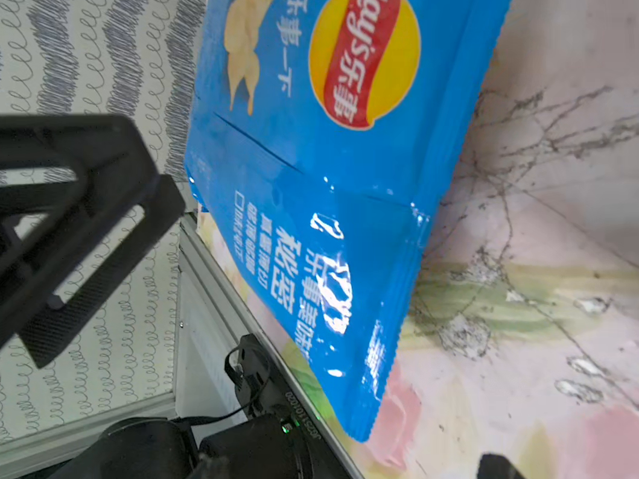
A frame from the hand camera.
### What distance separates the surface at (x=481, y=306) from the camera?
Depth: 16.8 cm.

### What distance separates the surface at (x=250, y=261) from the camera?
Depth: 18.7 cm.

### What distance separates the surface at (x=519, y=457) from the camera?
Depth: 15.8 cm.

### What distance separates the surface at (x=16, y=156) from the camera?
Depth: 8.6 cm.

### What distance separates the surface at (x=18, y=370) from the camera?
Depth: 50.0 cm.

